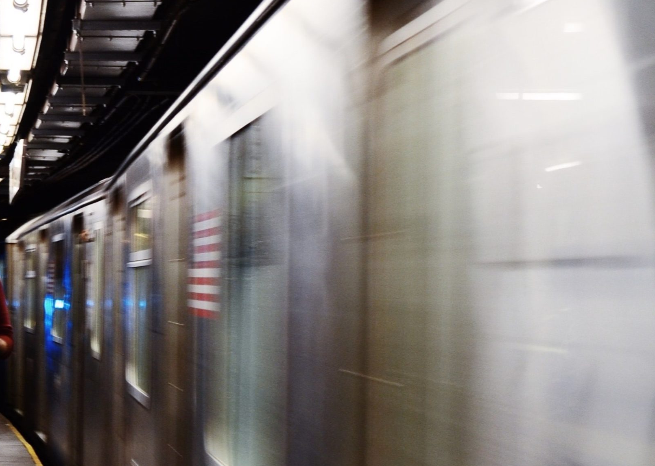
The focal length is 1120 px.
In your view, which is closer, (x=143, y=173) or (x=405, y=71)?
(x=405, y=71)

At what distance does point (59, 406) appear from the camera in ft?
36.7

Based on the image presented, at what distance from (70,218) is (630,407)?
8806 millimetres

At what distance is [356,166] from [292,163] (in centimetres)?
47

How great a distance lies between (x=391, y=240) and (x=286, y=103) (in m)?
0.80

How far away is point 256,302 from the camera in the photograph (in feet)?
10.3

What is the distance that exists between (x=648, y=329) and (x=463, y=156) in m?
0.57

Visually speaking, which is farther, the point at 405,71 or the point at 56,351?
the point at 56,351

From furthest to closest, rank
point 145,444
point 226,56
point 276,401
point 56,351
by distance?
point 56,351, point 145,444, point 226,56, point 276,401

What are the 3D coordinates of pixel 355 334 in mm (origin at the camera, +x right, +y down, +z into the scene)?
(55, 199, 2235)

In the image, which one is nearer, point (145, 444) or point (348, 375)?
point (348, 375)

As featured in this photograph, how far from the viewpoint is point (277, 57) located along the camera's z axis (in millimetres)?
2898

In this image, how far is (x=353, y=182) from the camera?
7.35 feet

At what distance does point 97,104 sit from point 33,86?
204cm

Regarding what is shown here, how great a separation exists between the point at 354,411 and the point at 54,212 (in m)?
9.59

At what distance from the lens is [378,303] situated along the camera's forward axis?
83.5 inches

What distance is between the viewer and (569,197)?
1.43 meters

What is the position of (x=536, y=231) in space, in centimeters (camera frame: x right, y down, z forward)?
(28, 0, 152)

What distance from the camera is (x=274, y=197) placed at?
114 inches

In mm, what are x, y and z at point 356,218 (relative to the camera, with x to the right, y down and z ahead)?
(56, -30, 2234)

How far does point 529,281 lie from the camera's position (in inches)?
60.3

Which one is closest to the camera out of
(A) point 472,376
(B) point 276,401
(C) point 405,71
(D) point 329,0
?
(A) point 472,376

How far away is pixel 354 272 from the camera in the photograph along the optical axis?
88.4 inches
